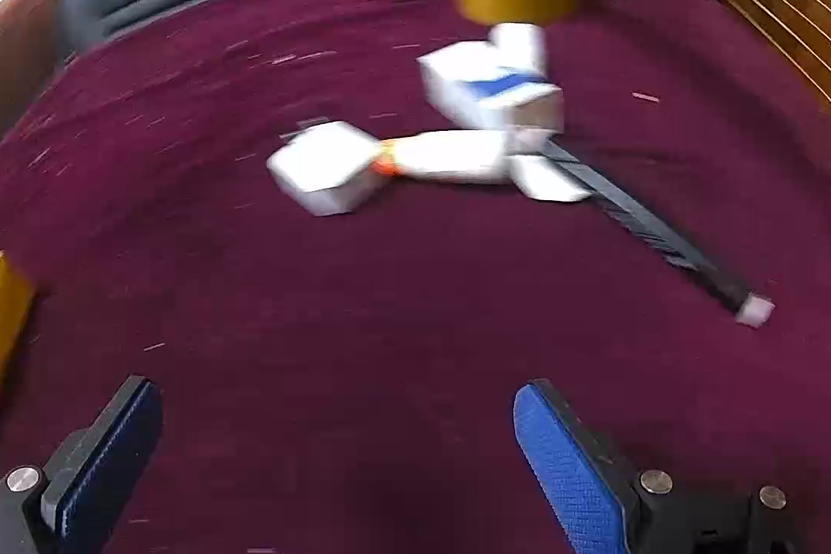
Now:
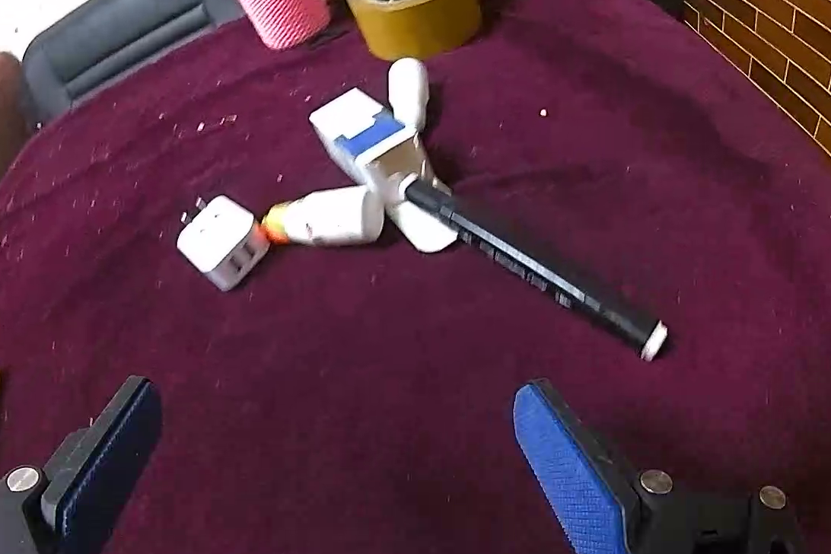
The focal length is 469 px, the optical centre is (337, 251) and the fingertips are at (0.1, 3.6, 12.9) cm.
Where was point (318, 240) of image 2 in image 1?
[435, 175]
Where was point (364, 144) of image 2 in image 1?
[496, 91]
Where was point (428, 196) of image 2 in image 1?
[564, 150]
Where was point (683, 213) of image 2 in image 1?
[773, 207]
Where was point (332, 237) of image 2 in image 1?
[460, 173]
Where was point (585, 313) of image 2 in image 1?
[693, 275]
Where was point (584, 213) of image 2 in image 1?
[687, 192]
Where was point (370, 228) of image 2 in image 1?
[499, 171]
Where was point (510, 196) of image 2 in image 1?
[621, 166]
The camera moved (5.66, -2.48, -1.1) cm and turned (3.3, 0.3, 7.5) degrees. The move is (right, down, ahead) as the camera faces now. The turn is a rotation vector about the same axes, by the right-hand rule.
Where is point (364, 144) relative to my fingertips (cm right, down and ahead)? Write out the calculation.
Same point in image 1: (496, 91)
Lens distortion: too large to triangulate
Depth ≈ 24.4 cm
Right of the camera = (x − centre x) × depth / focal length = (364 − 337) × 24.4 / 469 = 1.4 cm
Down from the camera = (y − centre y) × depth / focal length = (144 − 251) × 24.4 / 469 = -5.6 cm
From the fingertips = (right, down, depth) − fingertips = (1.4, -5.6, 24.4) − (0.1, 3.6, 12.9) = (1.3, -9.2, 11.5) cm
Between the fingers? no
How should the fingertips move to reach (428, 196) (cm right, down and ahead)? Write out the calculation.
Same point in image 1: (564, 150)
Lens distortion: too large to triangulate
Depth ≈ 22.8 cm
Right of the camera = (x − centre x) × depth / focal length = (428 − 337) × 22.8 / 469 = 4.4 cm
Down from the camera = (y − centre y) × depth / focal length = (196 − 251) × 22.8 / 469 = -2.7 cm
From the fingertips = (right, down, depth) − fingertips = (4.4, -2.7, 22.8) − (0.1, 3.6, 12.9) = (4.3, -6.3, 9.9) cm
Between the fingers? no
